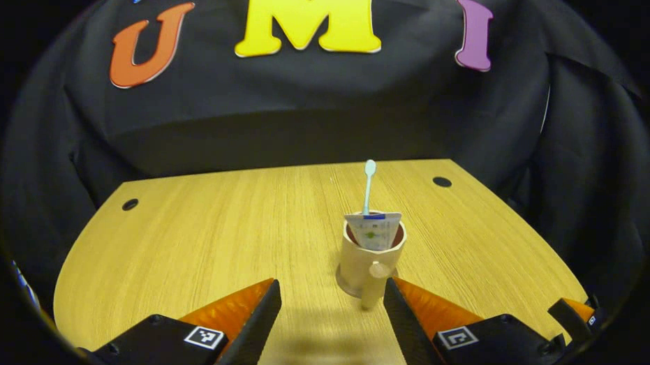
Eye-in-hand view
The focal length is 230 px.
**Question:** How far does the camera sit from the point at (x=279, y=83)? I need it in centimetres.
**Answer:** Somewhere near 44.7 cm.

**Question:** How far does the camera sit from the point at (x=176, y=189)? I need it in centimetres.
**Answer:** Somewhere near 55.4 cm.

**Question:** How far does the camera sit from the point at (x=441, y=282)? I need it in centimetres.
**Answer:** Somewhere near 31.0 cm.

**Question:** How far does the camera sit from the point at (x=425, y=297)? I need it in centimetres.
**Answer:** Somewhere near 10.3 cm.

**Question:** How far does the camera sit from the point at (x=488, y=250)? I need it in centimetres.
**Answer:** Somewhere near 36.0 cm.

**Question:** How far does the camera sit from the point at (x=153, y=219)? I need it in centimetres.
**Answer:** Somewhere near 44.6 cm.

